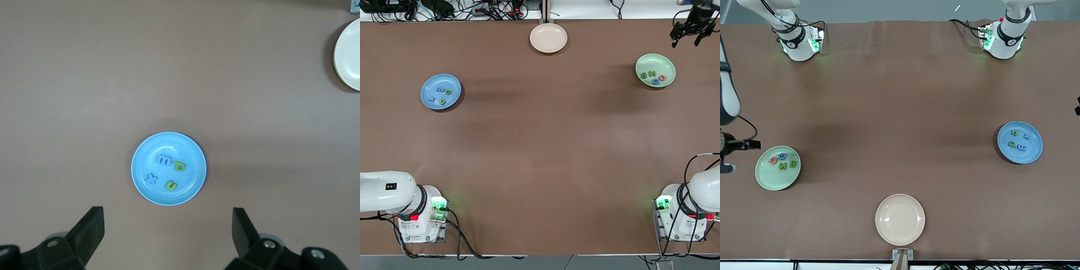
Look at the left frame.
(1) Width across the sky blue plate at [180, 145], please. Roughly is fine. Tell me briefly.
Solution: Probably around 20 centimeters.
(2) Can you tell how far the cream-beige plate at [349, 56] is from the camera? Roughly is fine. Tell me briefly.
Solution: I'd say 60 centimeters.
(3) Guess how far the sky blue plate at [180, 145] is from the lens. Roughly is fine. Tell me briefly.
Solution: Close to 60 centimeters.
